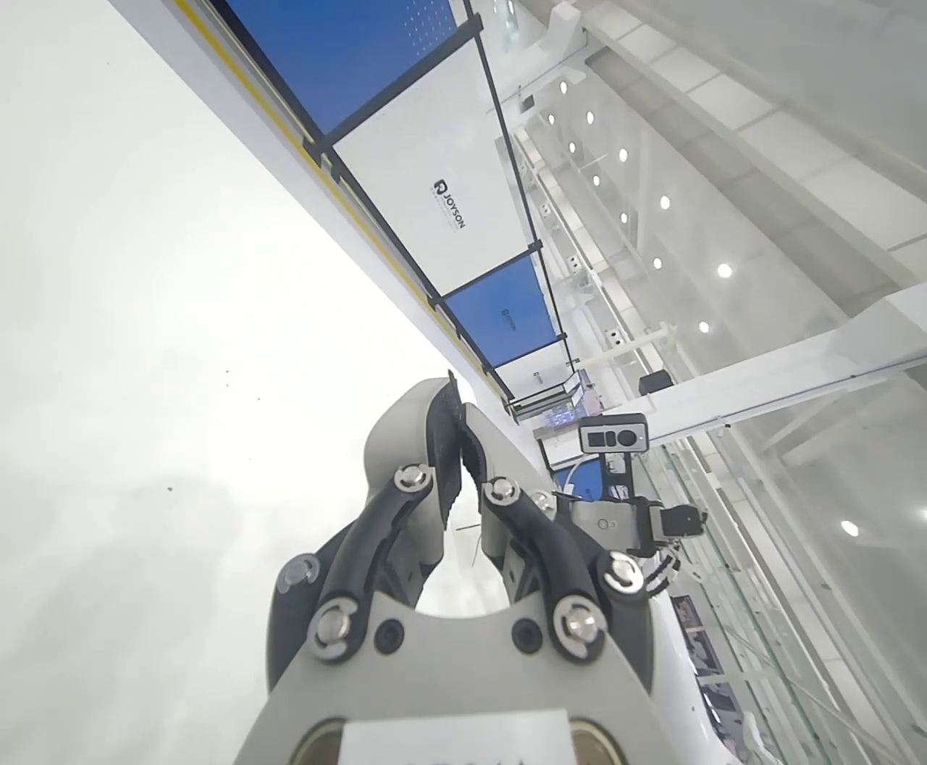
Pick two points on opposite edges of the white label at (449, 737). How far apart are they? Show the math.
True span ~ 3.3 cm
Opposite edges: (342, 737), (571, 737)
Span in pixels = 571 - 342 = 229 px
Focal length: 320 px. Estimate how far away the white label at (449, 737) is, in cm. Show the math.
Depth = focal length * true span / span in pixels = 320 * 3.3 / 229 = 4.6 cm
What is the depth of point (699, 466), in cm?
473.2
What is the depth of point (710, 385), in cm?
351.5
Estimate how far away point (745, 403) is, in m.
3.287
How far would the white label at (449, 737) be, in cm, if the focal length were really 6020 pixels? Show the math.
Depth = focal length * true span / span in pixels = 6020 * 3.3 / 229 = 86.8 cm
